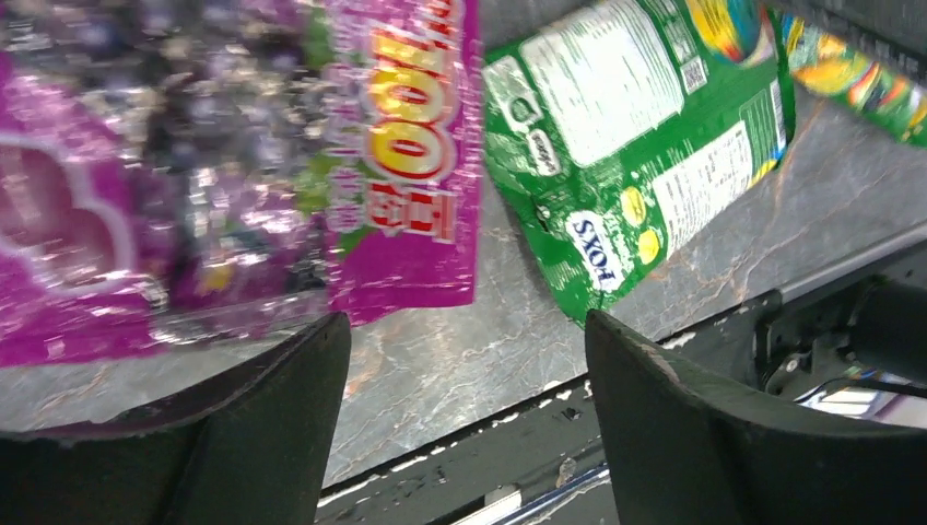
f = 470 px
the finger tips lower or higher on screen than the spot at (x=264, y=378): Higher.
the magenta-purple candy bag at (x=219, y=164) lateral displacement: Left 0.066 m.
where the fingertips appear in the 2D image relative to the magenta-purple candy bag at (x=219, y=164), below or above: Below.
